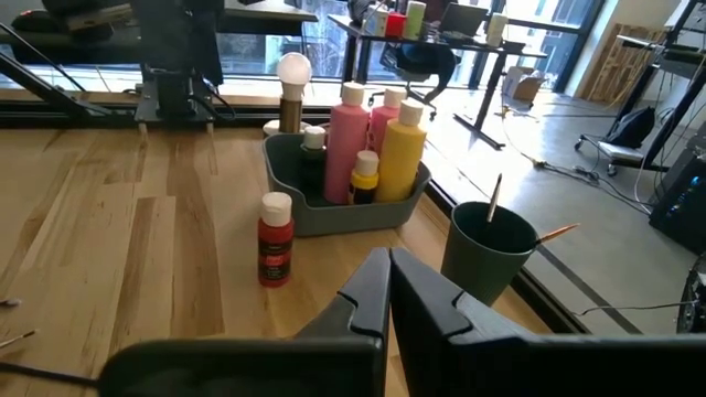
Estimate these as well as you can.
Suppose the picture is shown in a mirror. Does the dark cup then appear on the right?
no
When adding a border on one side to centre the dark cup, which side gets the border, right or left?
right
